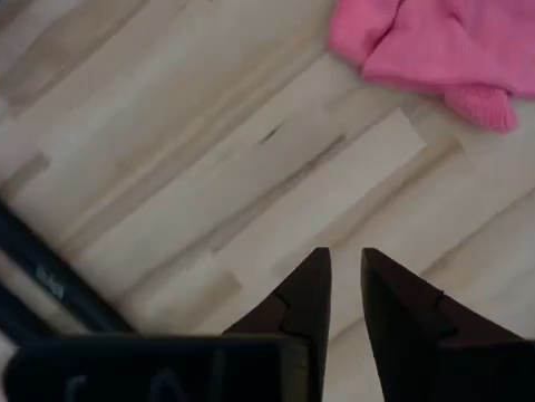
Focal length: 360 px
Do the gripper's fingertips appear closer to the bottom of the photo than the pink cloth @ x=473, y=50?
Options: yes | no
yes

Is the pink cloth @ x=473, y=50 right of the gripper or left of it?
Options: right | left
right

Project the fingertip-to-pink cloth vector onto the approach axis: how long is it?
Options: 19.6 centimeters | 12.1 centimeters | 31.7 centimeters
19.6 centimeters

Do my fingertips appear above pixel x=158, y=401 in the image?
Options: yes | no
yes

